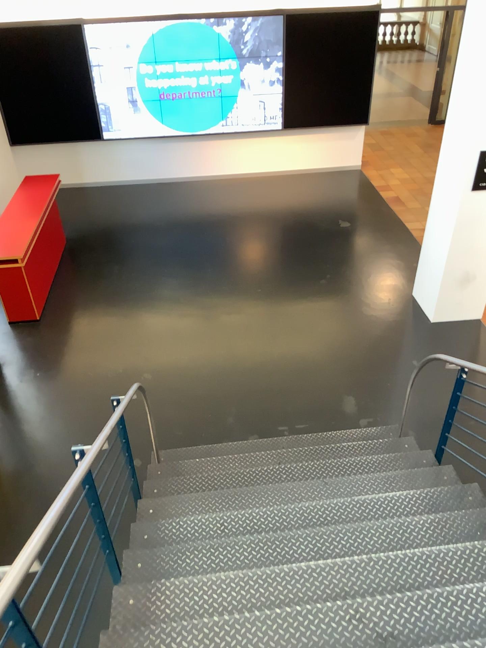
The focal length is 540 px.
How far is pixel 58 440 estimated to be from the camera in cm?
488

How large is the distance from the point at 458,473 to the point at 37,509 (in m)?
3.32

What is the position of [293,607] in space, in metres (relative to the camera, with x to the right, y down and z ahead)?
(0.22, 1.26, 2.32)

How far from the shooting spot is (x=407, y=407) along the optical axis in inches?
170

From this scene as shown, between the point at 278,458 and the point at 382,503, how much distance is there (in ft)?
3.72

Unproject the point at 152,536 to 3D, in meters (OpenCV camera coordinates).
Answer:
(-0.52, 1.26, 3.07)

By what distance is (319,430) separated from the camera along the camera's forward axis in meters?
4.95

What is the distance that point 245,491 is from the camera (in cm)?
364

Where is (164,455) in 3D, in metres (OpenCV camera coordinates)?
(-0.66, 1.19, 4.61)

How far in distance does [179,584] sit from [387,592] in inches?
38.0

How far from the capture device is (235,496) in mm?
3570

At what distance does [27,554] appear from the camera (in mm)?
1493

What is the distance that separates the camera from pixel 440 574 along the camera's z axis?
2.52m

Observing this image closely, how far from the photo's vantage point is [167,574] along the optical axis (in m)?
2.67

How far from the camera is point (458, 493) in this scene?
3279 millimetres
